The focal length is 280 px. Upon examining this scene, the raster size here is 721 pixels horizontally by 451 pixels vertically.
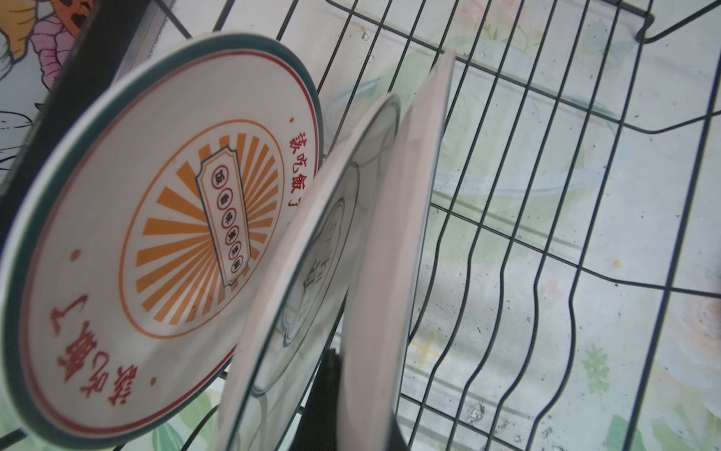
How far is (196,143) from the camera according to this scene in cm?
10.5

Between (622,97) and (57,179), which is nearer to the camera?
(57,179)

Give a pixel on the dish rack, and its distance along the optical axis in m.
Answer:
(563,185), 0.246 m

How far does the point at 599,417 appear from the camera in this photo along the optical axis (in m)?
0.239

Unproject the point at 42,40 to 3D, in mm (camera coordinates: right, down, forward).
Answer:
(-269, -146, 214)

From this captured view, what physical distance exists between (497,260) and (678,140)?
7.74 inches

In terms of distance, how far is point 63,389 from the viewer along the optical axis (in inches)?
3.50

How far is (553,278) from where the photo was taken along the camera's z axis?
9.53 inches

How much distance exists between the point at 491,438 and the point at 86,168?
0.294 m

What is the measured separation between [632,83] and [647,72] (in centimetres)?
2.0

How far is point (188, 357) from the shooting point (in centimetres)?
14.4

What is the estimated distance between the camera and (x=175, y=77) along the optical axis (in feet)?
0.282

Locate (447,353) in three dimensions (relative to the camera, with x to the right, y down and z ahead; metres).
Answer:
(0.070, 0.096, 0.235)

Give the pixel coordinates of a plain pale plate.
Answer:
[394,234]

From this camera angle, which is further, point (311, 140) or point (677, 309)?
point (677, 309)

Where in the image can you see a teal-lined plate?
(318, 269)

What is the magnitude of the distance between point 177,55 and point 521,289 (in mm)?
266

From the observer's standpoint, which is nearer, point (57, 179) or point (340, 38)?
point (57, 179)

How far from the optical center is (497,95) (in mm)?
246

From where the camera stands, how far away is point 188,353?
0.144m

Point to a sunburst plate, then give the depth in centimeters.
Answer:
[156,234], 10.6 centimeters
